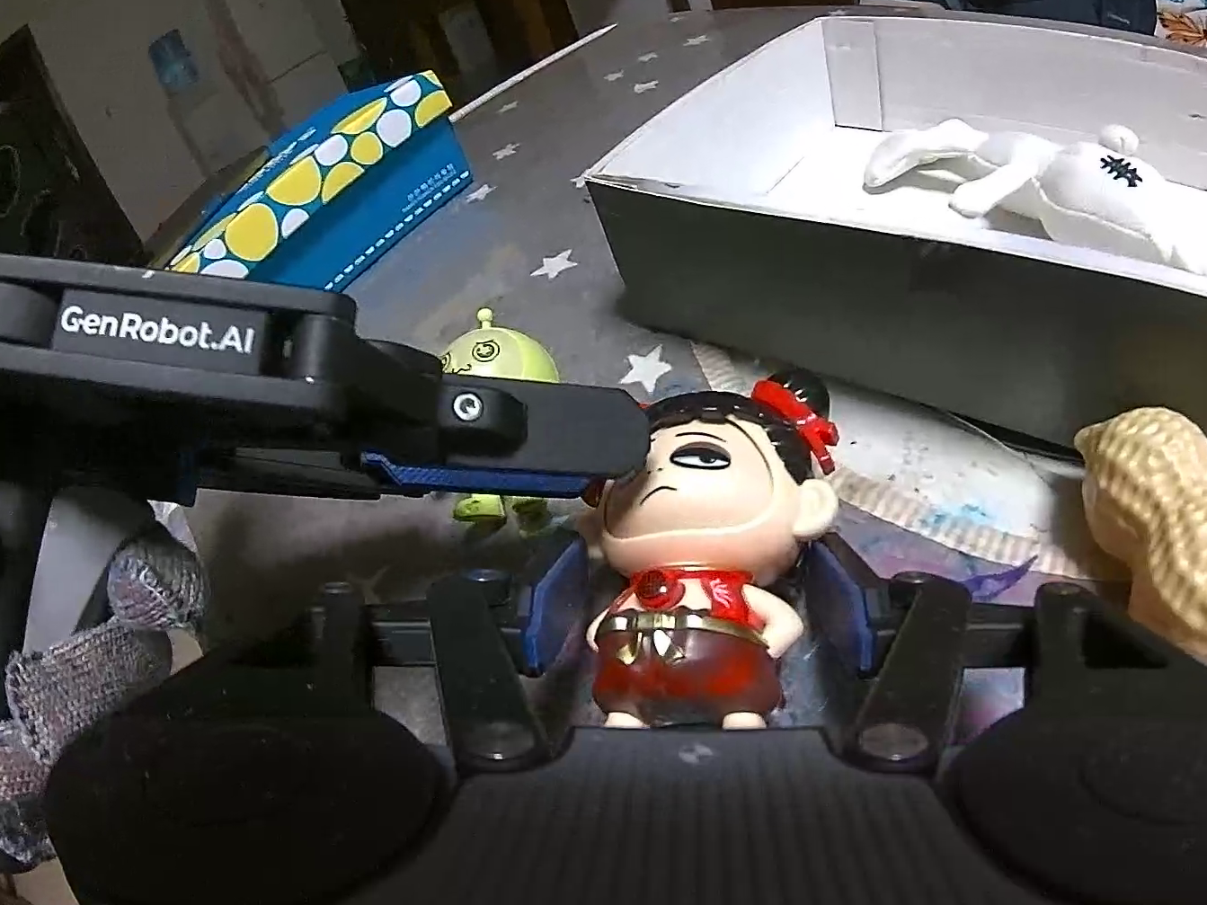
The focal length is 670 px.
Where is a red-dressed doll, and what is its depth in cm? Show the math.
Location: (728, 493)
Edge pixels: (599, 546), (799, 550)
Size in pixels = √((799 − 599)² + (550 − 546)²) = 200 px
Physical size ≈ 4.1 cm
Distance = focal length × physical size / size in pixels = 670 × 4.1 / 200 = 13.7 cm
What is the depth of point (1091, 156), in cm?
19.5
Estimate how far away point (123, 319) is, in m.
0.071
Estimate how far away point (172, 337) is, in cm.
7.4
